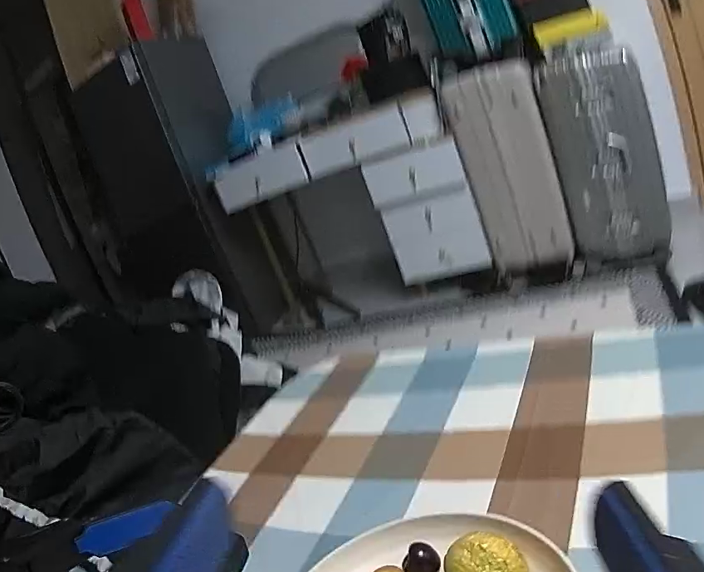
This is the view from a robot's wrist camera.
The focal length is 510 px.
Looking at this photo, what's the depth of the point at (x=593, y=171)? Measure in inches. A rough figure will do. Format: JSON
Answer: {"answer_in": 58}
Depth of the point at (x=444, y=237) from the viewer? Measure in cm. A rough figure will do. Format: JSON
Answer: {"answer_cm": 180}
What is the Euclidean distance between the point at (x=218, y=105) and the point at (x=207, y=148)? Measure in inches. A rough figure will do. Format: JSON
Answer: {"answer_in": 11}
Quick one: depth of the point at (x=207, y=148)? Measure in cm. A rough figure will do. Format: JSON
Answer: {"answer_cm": 216}
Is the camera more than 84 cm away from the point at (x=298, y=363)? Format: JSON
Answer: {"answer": true}
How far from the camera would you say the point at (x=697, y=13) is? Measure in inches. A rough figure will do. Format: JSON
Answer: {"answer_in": 58}
